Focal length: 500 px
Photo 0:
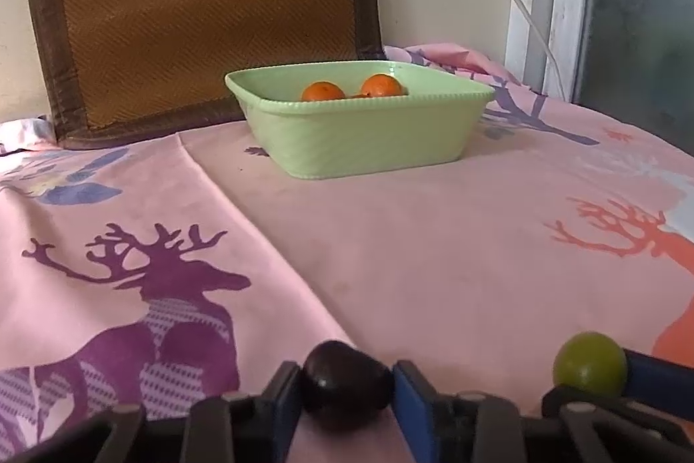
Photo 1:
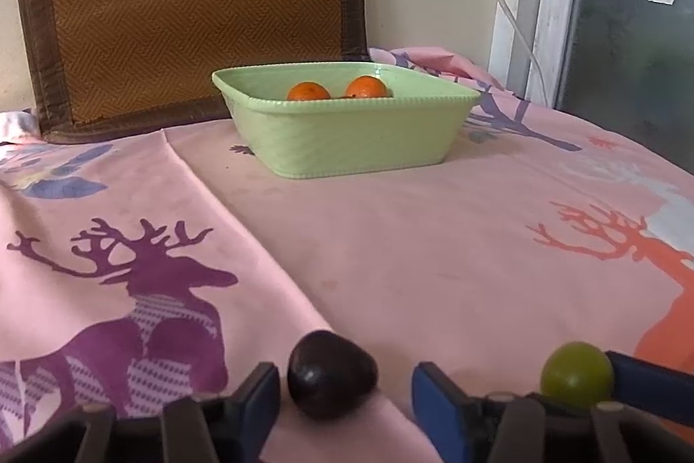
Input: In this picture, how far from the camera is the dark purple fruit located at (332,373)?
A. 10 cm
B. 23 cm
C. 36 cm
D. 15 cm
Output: D
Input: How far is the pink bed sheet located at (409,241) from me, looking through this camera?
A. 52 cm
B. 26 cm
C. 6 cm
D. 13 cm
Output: B
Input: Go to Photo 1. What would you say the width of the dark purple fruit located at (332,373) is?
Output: 3 cm
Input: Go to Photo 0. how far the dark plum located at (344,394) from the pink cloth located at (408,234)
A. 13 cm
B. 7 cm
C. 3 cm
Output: A
